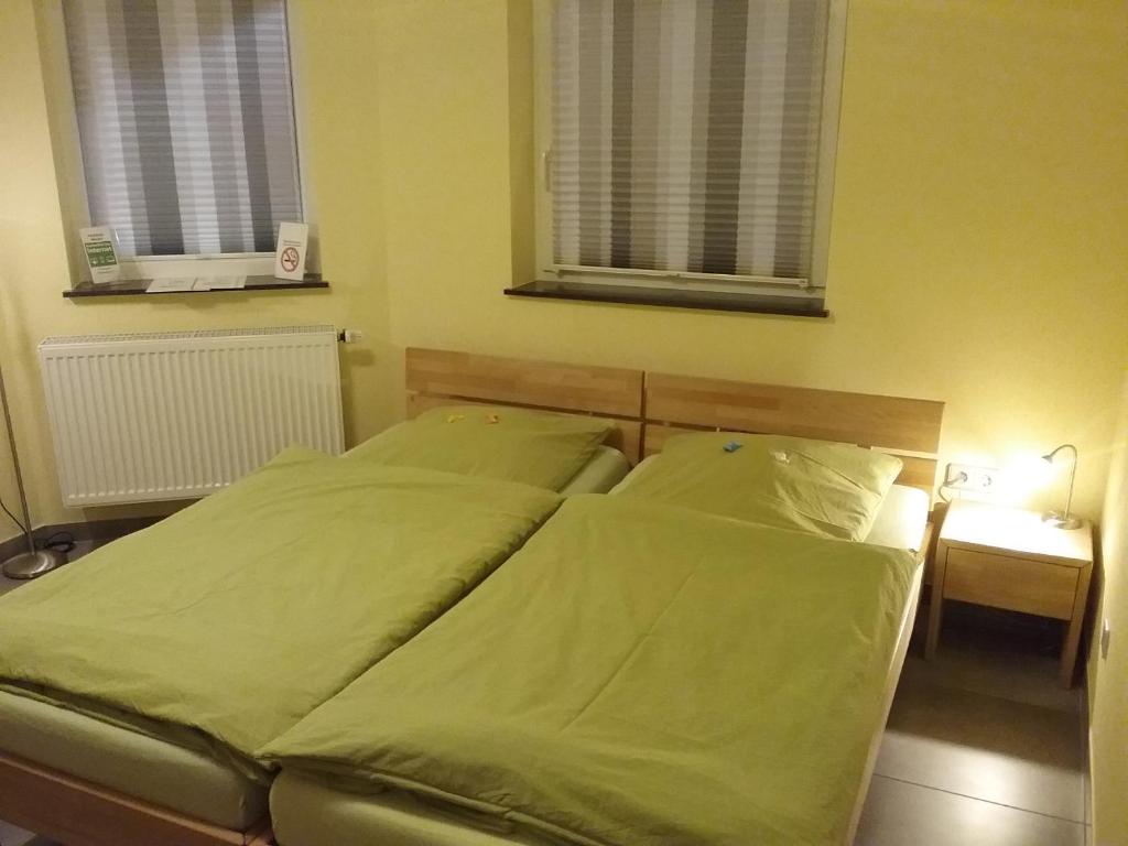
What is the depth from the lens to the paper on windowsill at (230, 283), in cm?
368.6
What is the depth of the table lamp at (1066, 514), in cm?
286.1
